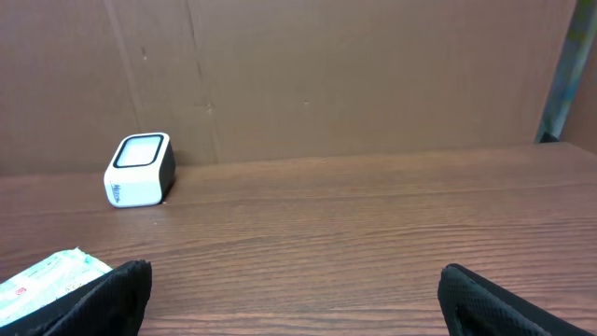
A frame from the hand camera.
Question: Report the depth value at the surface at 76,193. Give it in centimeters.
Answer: 55.8

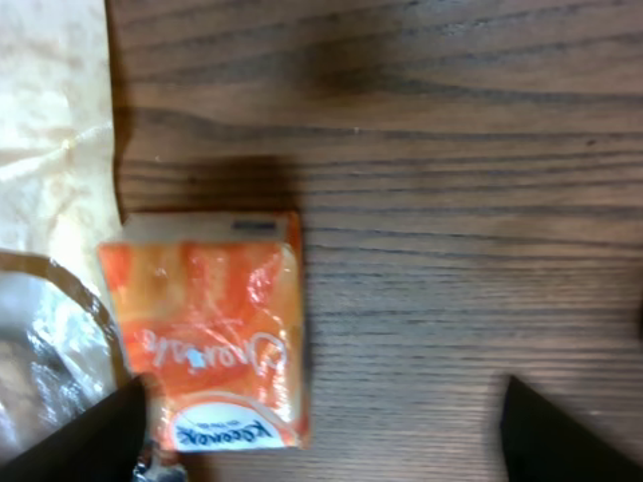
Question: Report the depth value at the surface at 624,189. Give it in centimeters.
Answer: 12.1

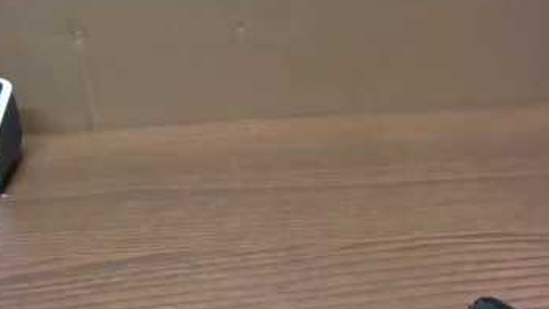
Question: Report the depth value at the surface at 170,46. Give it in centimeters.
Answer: 58.8

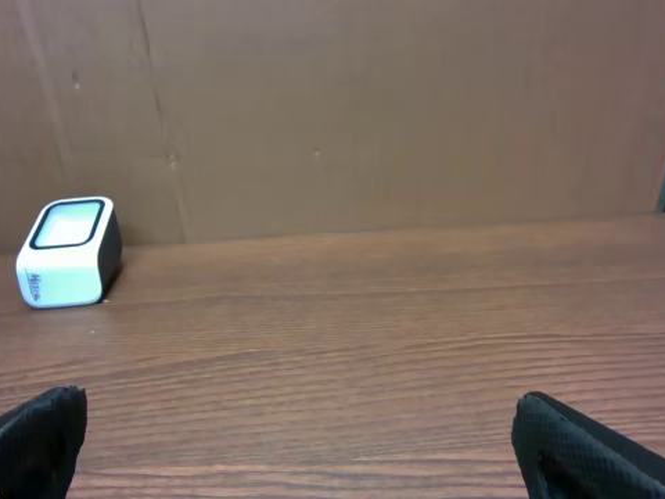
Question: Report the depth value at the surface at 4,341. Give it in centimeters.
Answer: 42.7

